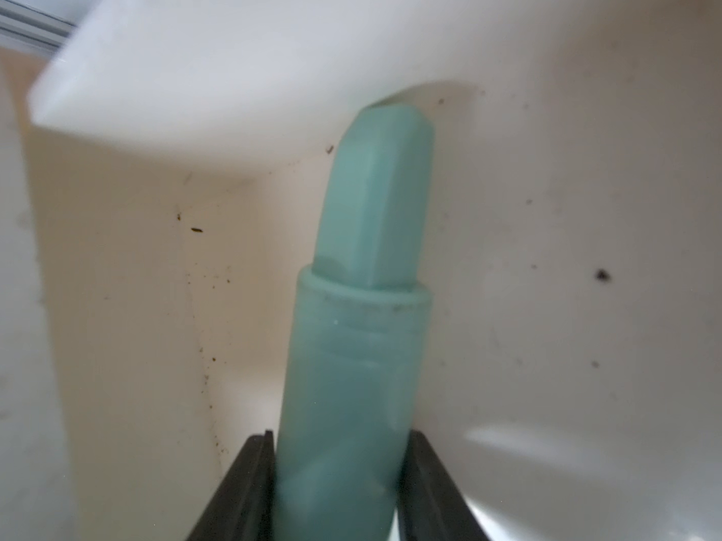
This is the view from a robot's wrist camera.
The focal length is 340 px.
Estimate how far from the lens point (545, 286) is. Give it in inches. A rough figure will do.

Roughly 3 inches from the viewpoint.

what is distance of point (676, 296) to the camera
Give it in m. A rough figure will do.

Its depth is about 0.07 metres.

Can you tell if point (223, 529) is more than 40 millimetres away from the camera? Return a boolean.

true

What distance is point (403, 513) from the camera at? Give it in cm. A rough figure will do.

The camera is 9 centimetres from point (403, 513).

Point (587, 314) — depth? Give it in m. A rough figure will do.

Close to 0.08 metres.

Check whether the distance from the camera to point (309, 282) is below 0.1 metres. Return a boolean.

true

